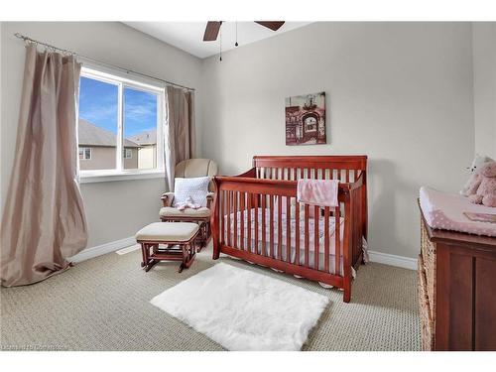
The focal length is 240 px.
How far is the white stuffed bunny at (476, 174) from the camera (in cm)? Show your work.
Edge pixels: (487, 155), (463, 195)
True size ≈ 23.7 cm
Size in pixels = √((487 - 463)² + (195 - 155)²) = 47 px
Depth = focal length × true size / size in pixels = 240 × 23.7 / 47 = 121.0 cm
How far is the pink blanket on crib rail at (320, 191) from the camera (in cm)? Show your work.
Edge pixels: (296, 192), (338, 193)
True size ≈ 31.1 cm
Size in pixels = √((338 - 296)² + (193 - 192)²) = 42 px
Depth = focal length × true size / size in pixels = 240 × 31.1 / 42 = 177.7 cm
